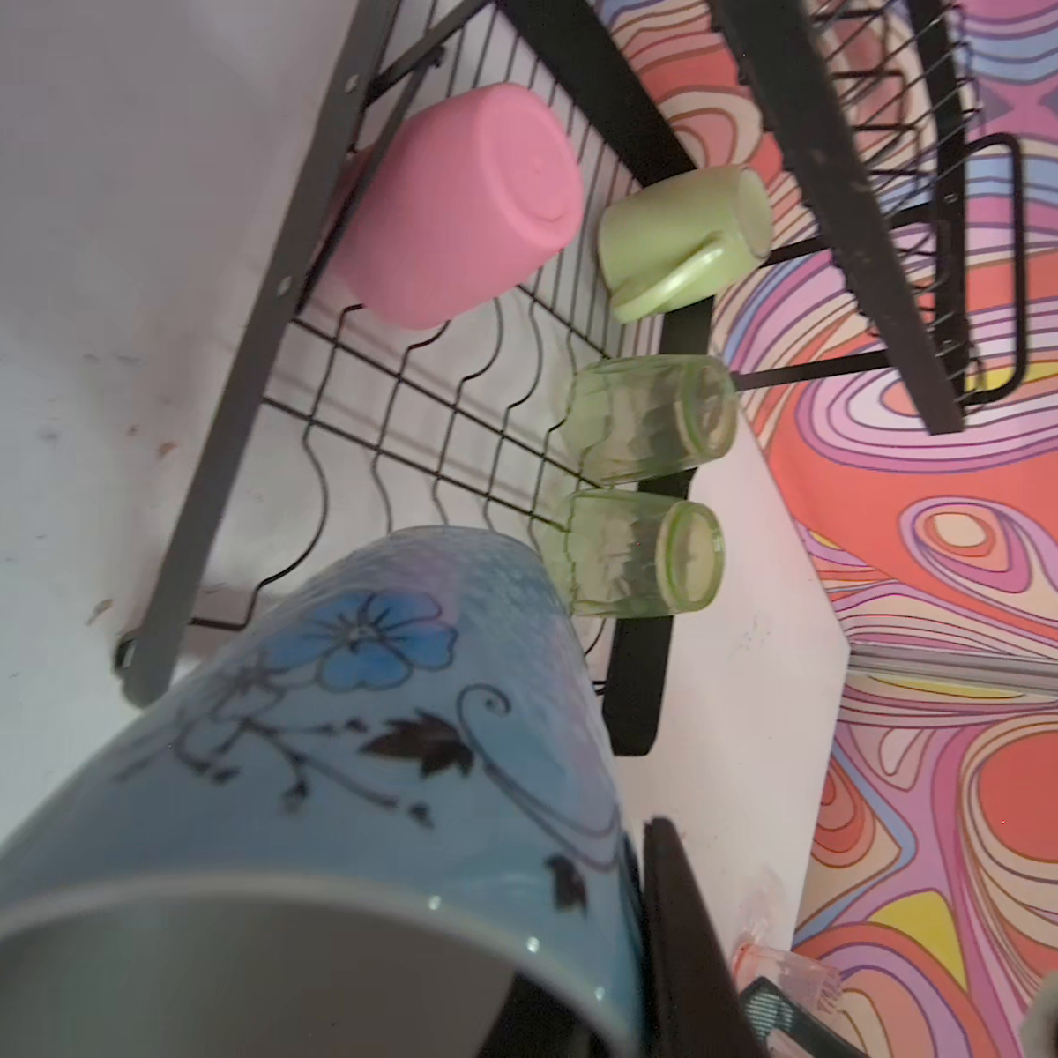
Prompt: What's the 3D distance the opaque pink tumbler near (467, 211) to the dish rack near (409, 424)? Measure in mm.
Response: 116 millimeters

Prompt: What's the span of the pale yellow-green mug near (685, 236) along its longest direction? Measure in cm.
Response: 12.0 centimeters

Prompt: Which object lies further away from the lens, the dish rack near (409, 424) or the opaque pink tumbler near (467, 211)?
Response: the dish rack

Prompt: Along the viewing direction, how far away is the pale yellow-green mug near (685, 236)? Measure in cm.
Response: 38.9 centimeters

